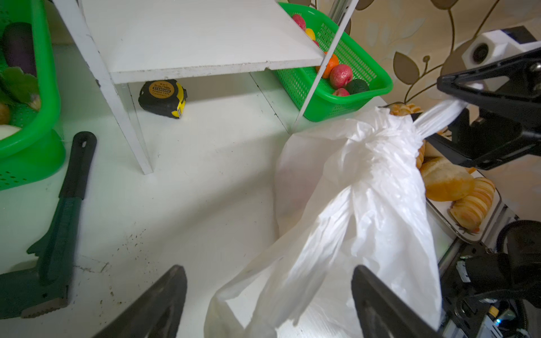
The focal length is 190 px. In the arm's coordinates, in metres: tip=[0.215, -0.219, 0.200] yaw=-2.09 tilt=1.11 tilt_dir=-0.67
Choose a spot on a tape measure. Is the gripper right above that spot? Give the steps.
Tape measure: at (162, 97)
Where the gripper would land: (226, 301)
Gap right in the image ~ -0.150 m
Gap up in the image ~ 0.281 m
Image right, in the arm's axes = (cos(yaw), sin(yaw)) = (cos(-2.09), sin(-2.09)) = (-0.496, -0.868)
Image up, in the arm's axes = (-sin(yaw), cos(yaw)) = (0.868, -0.496)
Move = gap right * image right + gap up * image up = -0.150 * (-0.496, -0.868) + 0.281 * (0.868, -0.496) = (0.318, -0.009) m
New position = tip + move = (0.215, -0.219) + (0.318, -0.009) = (0.533, -0.228) m
Distance to move = sqrt(0.318**2 + (-0.009)**2) = 0.318 m
Lined up (within 0.02 m)? 0.318 >= 0.02, so no
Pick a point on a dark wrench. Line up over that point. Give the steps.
Dark wrench: at (58, 218)
Where the gripper would land: (226, 301)
Gap right in the image ~ -0.208 m
Gap up in the image ~ 0.076 m
Image right, in the arm's axes = (cos(yaw), sin(yaw)) = (cos(-2.09), sin(-2.09)) = (-0.496, -0.868)
Image up, in the arm's axes = (-sin(yaw), cos(yaw)) = (0.868, -0.496)
Move = gap right * image right + gap up * image up = -0.208 * (-0.496, -0.868) + 0.076 * (0.868, -0.496) = (0.169, 0.143) m
New position = tip + move = (0.215, -0.219) + (0.169, 0.143) = (0.384, -0.076) m
Distance to move = sqrt(0.169**2 + 0.143**2) = 0.221 m
Lined up before moving (within 0.02 m)? 0.221 >= 0.02, so no
